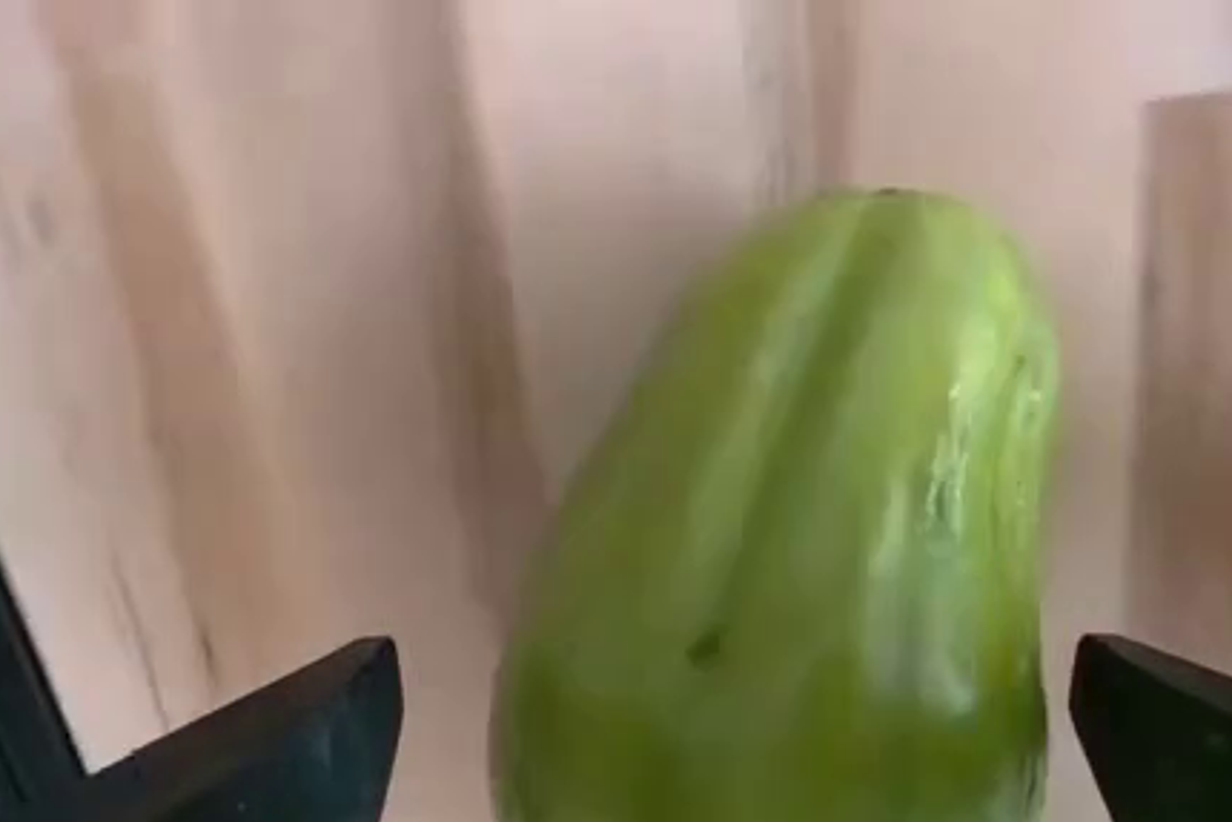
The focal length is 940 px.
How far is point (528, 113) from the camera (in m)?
0.128
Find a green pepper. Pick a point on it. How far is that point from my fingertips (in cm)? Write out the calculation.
Where the fingertips would meet: at (757, 679), depth ≈ 10.9 cm
Green pepper: at (780, 574), depth ≈ 9.1 cm
Ahead = object depth - fingertip depth = 9.1 - 10.9 = -1.8 cm
Right of the fingertips ≈ 0.1 cm
Down from the fingertips ≈ -1.3 cm
Distance = √(ahead² + right² + down²) = √((-1.8)² + 0.1² + (-1.3)²) = 2.2 cm
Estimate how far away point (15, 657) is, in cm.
16.3
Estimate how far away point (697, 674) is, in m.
0.091
